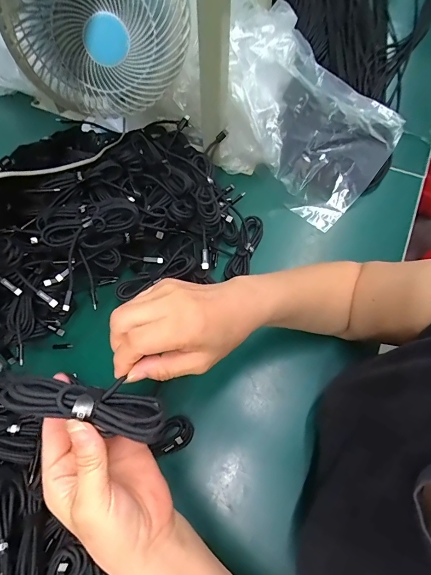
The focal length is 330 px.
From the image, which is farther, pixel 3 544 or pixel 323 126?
pixel 323 126

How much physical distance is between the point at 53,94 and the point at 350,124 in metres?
0.425

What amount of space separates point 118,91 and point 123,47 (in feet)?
0.162

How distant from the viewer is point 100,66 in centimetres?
38.7

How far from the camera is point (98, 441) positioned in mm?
218

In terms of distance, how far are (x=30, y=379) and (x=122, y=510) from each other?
109 millimetres

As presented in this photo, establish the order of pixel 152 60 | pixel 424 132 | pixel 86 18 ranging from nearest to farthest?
pixel 86 18
pixel 152 60
pixel 424 132

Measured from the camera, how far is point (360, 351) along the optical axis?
0.403 metres

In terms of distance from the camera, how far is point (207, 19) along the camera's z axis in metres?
0.382

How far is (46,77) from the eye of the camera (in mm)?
400

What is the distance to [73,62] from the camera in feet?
1.249

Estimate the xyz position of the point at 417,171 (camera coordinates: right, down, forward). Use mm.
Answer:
(337, -193, 564)

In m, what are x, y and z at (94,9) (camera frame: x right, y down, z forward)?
(-0.126, -0.291, 0.350)

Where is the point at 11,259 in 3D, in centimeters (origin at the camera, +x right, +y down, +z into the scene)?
(-24.5, -3.3, 39.7)

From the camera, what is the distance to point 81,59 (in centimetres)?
37.9

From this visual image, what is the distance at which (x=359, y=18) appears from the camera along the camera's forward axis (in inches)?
27.72

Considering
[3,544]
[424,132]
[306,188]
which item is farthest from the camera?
[424,132]

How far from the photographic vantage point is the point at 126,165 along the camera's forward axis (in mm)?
440

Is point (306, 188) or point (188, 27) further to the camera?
point (306, 188)

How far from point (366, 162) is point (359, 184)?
36 mm

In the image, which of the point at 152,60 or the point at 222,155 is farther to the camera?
the point at 222,155

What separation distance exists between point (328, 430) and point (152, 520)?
0.600 ft

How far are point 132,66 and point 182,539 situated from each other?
483 mm
